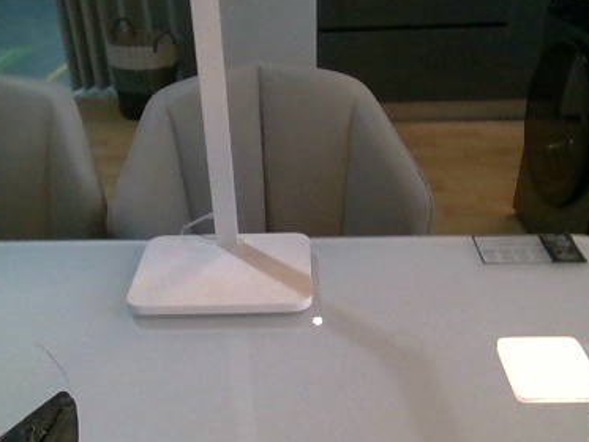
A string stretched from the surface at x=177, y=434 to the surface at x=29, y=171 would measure 64 cm.
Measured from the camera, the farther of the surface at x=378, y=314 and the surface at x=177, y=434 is the surface at x=378, y=314.
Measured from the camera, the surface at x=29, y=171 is 105 cm away.
